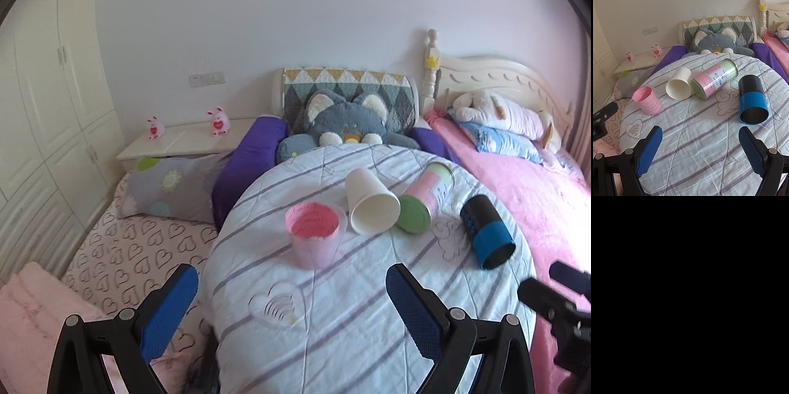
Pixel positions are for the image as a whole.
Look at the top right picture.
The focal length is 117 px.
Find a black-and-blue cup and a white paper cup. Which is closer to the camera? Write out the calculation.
Black-and-blue cup: at (752, 100), depth ≈ 21.7 cm
White paper cup: at (679, 86), depth ≈ 32.5 cm
Comparison: 21.7 < 32.5
Closer: black-and-blue cup
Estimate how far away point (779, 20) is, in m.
0.80
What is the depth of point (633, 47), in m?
1.43
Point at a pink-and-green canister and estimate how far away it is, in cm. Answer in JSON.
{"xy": [715, 81], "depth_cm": 29.5}
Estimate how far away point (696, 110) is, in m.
0.30
